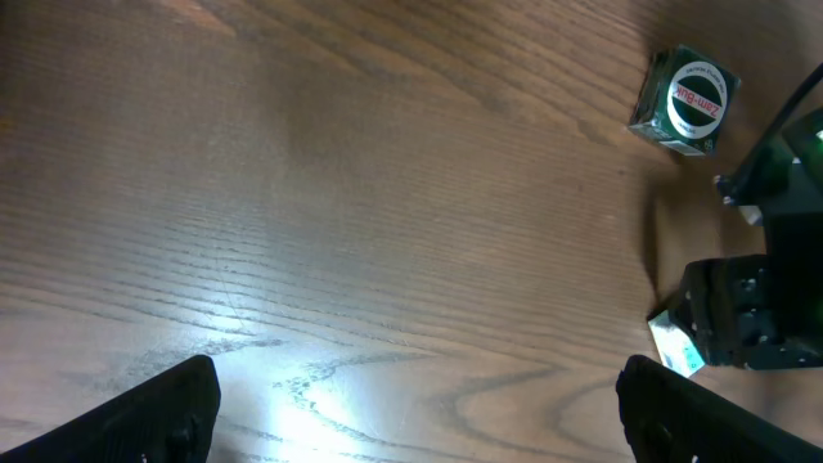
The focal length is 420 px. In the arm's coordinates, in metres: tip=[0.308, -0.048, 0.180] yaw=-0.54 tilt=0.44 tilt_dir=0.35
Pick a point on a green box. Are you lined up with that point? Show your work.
Green box: at (689, 88)
Going straight down, the gripper lands at: (331, 250)
Gap right in the picture ≈ 0.261 m
Gap up in the picture ≈ 0.117 m
Picture right, in the arm's axes = (cos(yaw), sin(yaw)) = (cos(-0.54), sin(-0.54)) = (0.858, -0.514)
Picture up, in the arm's axes = (-sin(yaw), cos(yaw)) = (0.514, 0.858)
Move = gap right · picture right + gap up · picture up = 0.261 · (0.858, -0.514) + 0.117 · (0.514, 0.858) = (0.284, -0.034) m
Target = tip + move = (0.308, -0.048) + (0.284, -0.034) = (0.592, -0.082) m
Length of the move = √(0.284² + (-0.034)²) = 0.286 m
Lined up (within 0.02 m)? 0.286 ≥ 0.02, so no
